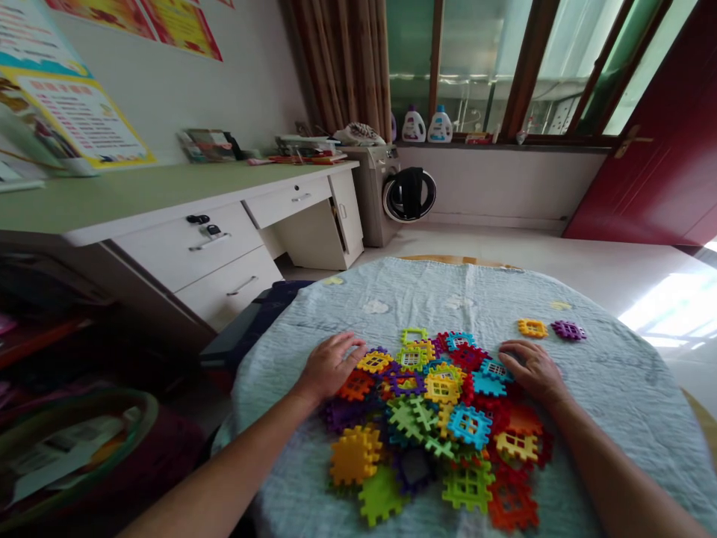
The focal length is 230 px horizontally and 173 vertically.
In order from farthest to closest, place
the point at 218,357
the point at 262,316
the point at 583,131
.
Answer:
the point at 583,131
the point at 262,316
the point at 218,357

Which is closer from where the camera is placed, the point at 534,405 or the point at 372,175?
the point at 534,405

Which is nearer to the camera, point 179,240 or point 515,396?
point 515,396

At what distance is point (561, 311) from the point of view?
1.541ft

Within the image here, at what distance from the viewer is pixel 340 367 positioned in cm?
37.3

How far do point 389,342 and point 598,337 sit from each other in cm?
45.5

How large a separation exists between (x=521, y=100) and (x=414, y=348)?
2.23 metres

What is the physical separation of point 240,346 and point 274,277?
0.43 m

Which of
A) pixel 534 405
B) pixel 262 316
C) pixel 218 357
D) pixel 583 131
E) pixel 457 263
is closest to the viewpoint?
pixel 534 405

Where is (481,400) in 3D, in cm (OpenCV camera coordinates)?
(17.9, 26.0, 31.4)

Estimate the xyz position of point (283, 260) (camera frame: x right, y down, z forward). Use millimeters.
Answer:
(-472, -77, 1743)

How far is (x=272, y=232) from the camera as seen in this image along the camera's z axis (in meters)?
1.47

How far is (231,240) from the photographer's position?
0.74m

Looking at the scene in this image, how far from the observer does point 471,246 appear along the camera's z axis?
5.576 ft

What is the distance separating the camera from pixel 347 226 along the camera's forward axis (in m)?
1.35

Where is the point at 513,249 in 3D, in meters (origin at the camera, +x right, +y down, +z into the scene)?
(1.230, -0.212, 1.614)

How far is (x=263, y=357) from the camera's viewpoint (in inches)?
19.28

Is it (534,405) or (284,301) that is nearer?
(534,405)

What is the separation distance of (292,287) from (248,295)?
21.6cm

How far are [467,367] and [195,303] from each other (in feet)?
2.21

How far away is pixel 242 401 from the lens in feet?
1.37

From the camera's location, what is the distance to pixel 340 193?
1.23 m

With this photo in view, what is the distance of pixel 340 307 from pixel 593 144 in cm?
220.2
